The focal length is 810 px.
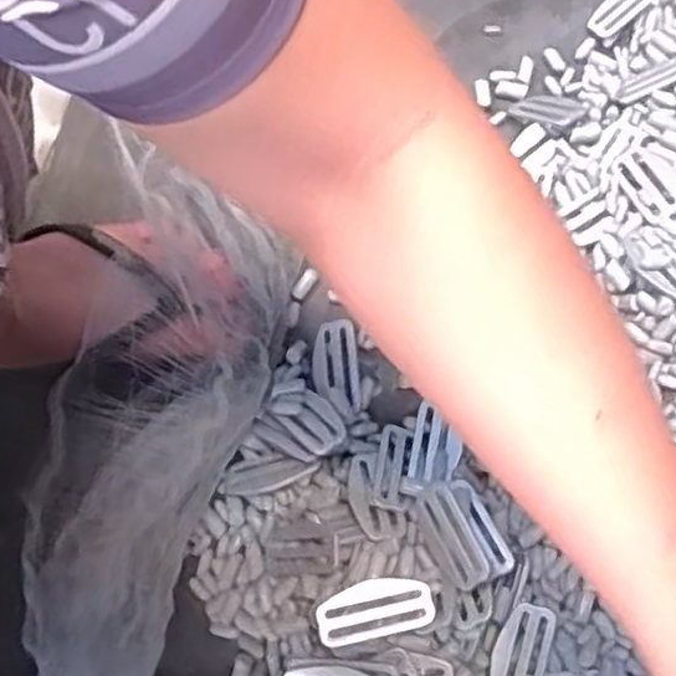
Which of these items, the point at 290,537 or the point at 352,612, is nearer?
the point at 352,612

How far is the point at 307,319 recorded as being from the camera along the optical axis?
1.728 ft

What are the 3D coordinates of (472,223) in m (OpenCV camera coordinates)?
(0.041, -0.034, 0.241)

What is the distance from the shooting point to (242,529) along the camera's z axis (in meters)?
0.484

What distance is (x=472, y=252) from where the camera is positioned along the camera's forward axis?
0.242 m

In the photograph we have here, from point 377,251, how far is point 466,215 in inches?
1.20

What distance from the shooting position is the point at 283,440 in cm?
48.8

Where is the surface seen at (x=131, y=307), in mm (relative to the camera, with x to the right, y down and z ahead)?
(-116, -16, 500)

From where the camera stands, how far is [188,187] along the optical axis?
0.518 metres

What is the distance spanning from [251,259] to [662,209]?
0.794 feet

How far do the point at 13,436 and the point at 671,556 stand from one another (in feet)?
1.460

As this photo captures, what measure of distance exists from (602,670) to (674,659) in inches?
7.23

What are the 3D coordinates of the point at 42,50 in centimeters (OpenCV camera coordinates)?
(-6.2, -6.1, 19.6)

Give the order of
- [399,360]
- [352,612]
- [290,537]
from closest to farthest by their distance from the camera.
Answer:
[399,360]
[352,612]
[290,537]

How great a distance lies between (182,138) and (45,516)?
28.3 cm

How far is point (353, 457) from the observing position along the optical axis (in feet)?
1.584

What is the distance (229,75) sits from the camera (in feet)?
0.678

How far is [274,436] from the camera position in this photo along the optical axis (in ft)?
1.609

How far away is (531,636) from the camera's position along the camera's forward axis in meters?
0.412

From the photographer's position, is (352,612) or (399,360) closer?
(399,360)

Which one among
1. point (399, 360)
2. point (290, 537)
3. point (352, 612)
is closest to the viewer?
point (399, 360)

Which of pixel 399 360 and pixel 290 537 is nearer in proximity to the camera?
pixel 399 360
